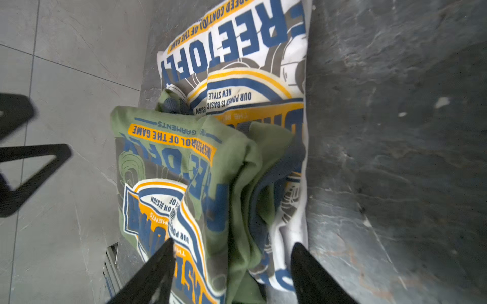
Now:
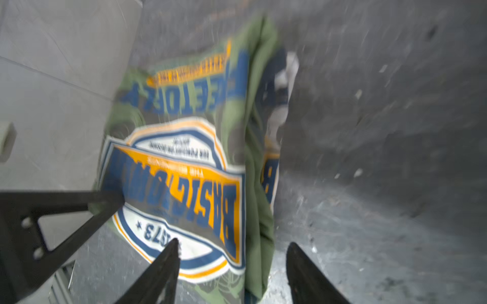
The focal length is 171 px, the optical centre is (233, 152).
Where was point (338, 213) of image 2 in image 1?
[406, 169]
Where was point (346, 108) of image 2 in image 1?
[415, 9]
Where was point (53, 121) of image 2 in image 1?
[89, 114]
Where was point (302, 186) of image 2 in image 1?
[345, 138]
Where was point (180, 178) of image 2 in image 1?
moved
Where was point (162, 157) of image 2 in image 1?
moved
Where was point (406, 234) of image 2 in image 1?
out of view
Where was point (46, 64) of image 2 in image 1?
[78, 60]
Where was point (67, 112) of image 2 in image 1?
[100, 104]
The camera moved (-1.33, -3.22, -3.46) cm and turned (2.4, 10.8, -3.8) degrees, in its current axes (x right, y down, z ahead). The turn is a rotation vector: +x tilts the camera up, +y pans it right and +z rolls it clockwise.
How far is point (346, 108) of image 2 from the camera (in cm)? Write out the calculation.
Match in image 1: (415, 9)
Lens distortion: small, but non-square pixels can throw off triangulation
Estimated depth ≈ 16.5 cm
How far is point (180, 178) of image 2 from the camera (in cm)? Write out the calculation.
Match in image 1: it moved, so can't triangulate
Estimated depth ≈ 16.2 cm
